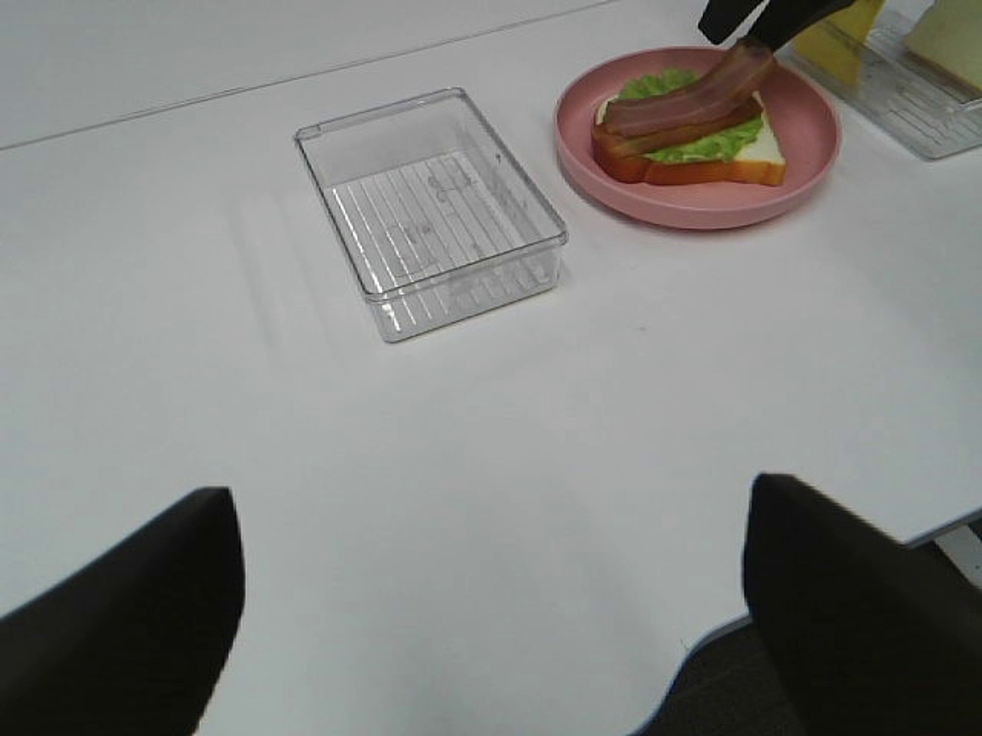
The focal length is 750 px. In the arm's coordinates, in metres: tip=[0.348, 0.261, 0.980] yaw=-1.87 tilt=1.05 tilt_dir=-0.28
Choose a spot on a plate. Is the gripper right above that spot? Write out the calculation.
Plate: pixel (700, 212)
Going straight down, the gripper lands: below the picture
Offset right in the picture ≈ 0.142 m
Offset up in the picture ≈ 0.335 m
Picture right, in the arm's axes = (cos(yaw), sin(yaw)) = (cos(-1.87), sin(-1.87)) = (-0.295, -0.956)
Picture up, in the arm's axes = (-sin(yaw), cos(yaw)) = (0.956, -0.295)
Move = offset right * picture right + offset up * picture up = 0.142 * (-0.295, -0.956) + 0.335 * (0.956, -0.295) = (0.278, -0.235) m
New position = tip + move = (0.348, 0.261) + (0.278, -0.235) = (0.626, 0.026) m
Length of the move = sqrt(0.278^2 + (-0.235)^2) = 0.364 m
Lined up (within 0.02 m)? 0.364 >= 0.02, so no
